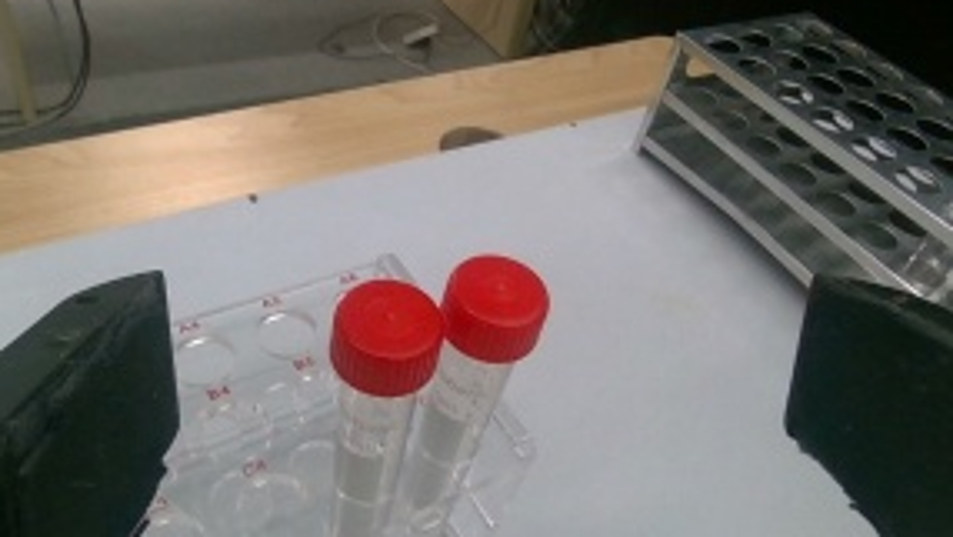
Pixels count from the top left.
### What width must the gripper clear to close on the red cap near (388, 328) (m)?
0.020 m

